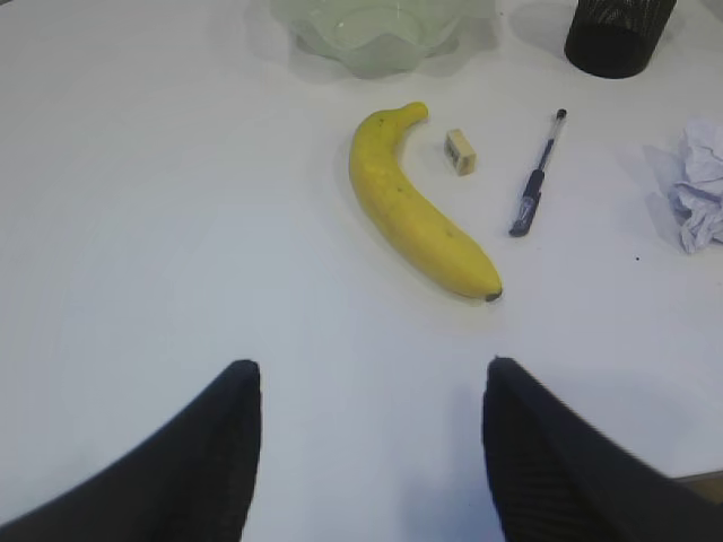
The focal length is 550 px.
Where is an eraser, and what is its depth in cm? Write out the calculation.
Location: (460, 153)
Edges: (447, 132), (471, 171)
Apparent span = √((471 - 447)² + (171 - 132)²) = 46 px
Physical span ≈ 3.8 cm
Depth = focal length · physical span / apparent span = 550 · 3.8 / 46 = 45.4 cm
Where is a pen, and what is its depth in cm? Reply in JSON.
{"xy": [531, 197], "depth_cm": 43.0}
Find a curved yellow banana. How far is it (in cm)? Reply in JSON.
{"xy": [420, 232], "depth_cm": 37.7}
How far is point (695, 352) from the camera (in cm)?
36.2
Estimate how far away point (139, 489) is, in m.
0.073
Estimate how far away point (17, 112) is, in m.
0.512
